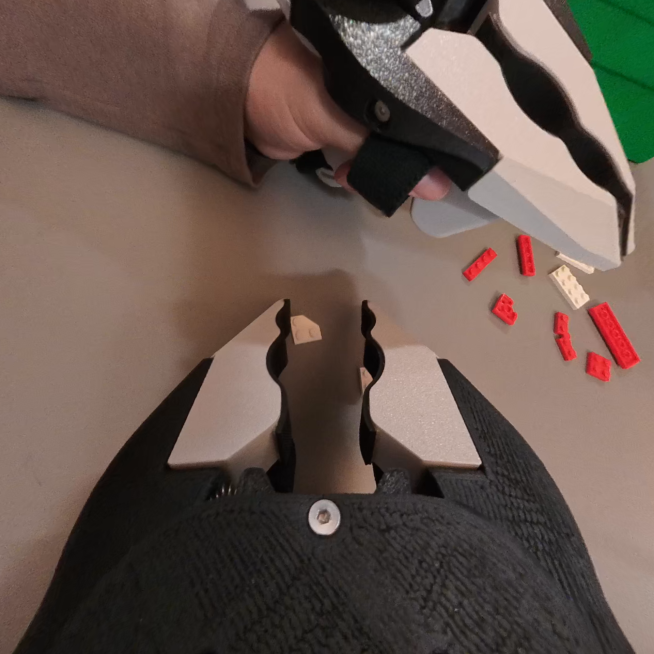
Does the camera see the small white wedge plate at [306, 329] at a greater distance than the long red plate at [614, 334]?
no
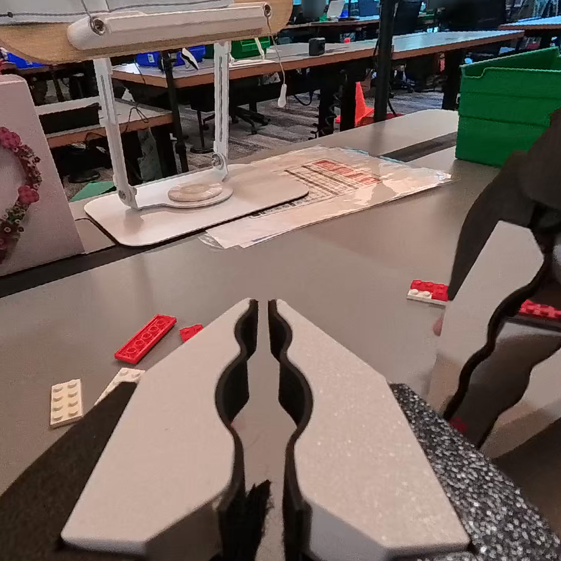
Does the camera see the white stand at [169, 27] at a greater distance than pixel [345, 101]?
no
